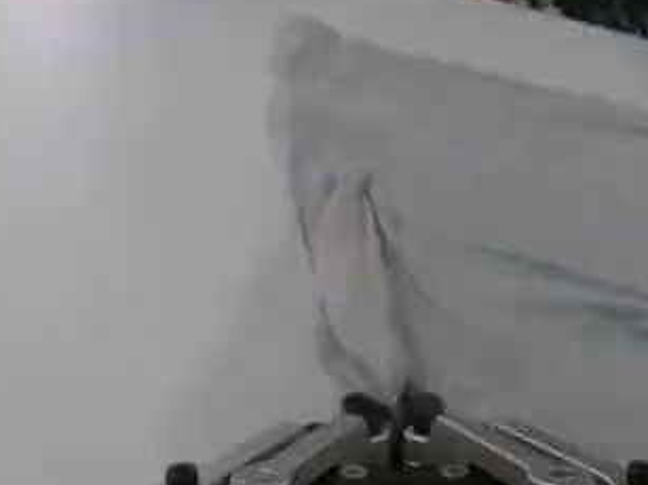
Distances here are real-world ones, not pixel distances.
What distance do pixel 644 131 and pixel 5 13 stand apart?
0.415 meters

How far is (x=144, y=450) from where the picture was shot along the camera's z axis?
0.210 meters

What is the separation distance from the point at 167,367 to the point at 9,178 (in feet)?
0.382

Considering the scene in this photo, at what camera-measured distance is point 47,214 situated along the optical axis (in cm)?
27.8

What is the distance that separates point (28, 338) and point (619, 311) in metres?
0.237

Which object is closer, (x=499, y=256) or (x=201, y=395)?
(x=201, y=395)

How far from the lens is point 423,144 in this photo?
388 mm

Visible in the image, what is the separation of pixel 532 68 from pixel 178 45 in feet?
0.891

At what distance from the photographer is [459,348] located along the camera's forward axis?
26.6 cm

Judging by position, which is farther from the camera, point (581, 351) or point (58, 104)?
point (58, 104)

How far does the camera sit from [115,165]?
1.025 feet

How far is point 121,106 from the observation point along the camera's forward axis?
352 millimetres

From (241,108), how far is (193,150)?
55 millimetres

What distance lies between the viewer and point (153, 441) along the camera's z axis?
0.212 metres

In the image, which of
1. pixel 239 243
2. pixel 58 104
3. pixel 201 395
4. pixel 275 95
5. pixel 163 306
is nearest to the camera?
pixel 201 395

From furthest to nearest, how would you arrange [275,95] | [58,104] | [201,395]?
[275,95]
[58,104]
[201,395]

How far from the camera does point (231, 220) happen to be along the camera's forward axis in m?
0.303

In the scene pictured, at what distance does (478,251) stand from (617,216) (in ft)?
0.364

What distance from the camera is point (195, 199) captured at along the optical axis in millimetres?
308

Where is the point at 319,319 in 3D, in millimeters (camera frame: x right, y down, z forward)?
(-1, 29, 269)

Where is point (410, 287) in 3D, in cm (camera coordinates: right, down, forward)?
(3.6, 1.9, 28.8)

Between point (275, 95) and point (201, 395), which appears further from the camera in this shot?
point (275, 95)

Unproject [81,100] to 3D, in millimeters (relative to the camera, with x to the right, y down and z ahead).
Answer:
(-119, -70, 346)
